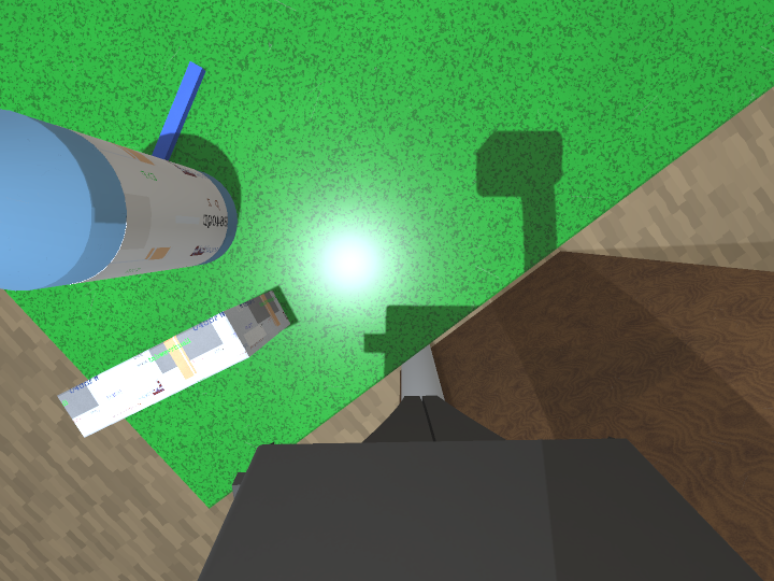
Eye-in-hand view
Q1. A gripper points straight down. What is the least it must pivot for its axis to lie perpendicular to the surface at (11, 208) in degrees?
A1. 59

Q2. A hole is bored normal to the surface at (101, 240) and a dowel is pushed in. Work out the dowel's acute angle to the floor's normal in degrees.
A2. 90

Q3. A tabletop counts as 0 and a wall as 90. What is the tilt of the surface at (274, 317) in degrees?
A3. 90

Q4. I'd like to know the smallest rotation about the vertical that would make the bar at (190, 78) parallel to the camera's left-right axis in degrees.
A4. 62

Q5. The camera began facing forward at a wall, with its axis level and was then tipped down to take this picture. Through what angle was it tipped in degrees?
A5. 81

